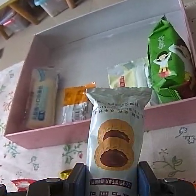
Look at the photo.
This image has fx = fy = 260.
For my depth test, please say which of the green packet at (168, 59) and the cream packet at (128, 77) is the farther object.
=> The cream packet.
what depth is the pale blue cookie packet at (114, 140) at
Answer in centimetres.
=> 12.4 centimetres.
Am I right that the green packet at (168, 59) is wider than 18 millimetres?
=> Yep.
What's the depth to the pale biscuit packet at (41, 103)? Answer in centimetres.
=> 34.4 centimetres.
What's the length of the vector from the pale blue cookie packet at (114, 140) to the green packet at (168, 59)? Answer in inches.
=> 5.9 inches.
